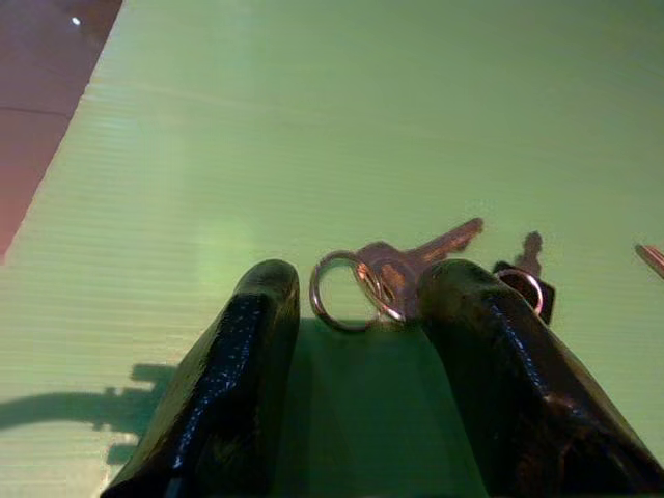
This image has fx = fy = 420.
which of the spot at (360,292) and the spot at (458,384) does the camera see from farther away spot at (360,292)
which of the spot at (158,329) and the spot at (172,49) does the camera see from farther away spot at (172,49)
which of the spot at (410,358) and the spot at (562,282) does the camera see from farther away spot at (562,282)
